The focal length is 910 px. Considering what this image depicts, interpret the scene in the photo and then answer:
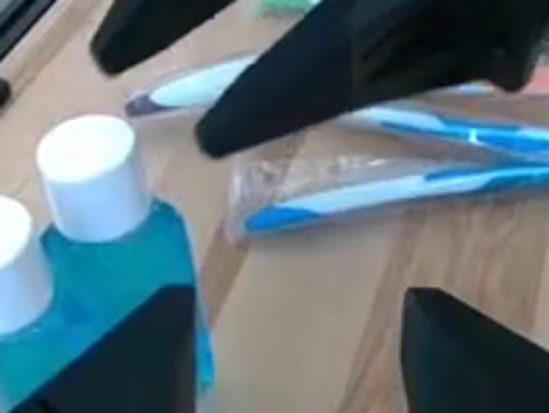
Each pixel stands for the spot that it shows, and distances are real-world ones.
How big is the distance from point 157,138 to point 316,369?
0.394 feet

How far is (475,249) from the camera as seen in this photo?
0.961 ft

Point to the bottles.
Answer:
(43, 233)

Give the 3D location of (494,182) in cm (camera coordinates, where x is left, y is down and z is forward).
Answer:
(-7.2, -0.8, 30.5)

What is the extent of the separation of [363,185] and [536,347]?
21.6 cm

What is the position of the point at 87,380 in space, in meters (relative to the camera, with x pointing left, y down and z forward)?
(0.016, 0.015, 0.077)

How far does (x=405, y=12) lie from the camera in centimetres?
18.3

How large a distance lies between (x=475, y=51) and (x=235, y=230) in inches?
4.76

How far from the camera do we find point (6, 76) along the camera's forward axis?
375 mm

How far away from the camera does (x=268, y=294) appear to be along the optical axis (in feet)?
0.931

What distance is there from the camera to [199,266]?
0.294 metres

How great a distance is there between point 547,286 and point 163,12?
0.491 ft

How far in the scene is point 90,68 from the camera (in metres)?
0.375

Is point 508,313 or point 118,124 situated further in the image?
point 508,313

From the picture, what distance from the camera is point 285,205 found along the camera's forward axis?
30.0cm

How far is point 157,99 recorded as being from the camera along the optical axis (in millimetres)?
337
